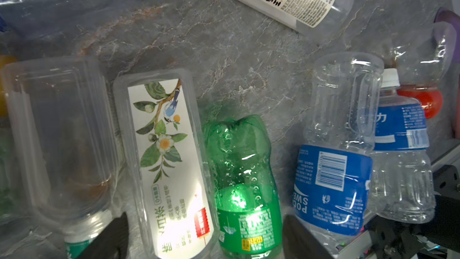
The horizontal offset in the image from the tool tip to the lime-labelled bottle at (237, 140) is 1.3 inches to the right.
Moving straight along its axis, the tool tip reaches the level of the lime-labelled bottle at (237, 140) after 3.3 inches.
